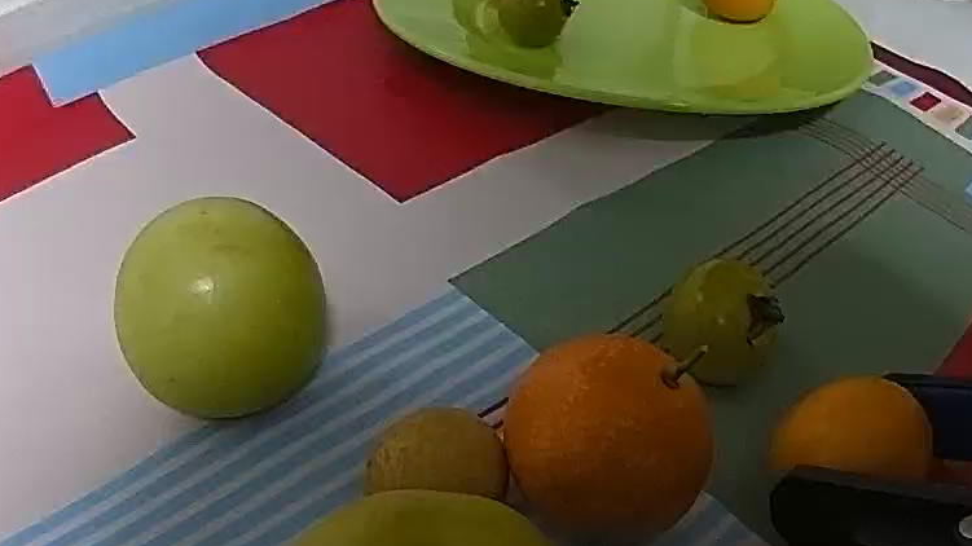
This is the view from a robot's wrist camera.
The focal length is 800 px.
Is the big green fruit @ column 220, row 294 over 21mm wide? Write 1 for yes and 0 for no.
1
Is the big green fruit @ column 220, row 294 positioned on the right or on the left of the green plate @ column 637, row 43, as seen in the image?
left
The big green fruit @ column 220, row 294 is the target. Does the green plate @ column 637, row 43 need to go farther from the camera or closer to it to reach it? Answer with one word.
closer
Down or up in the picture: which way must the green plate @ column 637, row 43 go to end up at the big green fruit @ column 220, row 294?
down
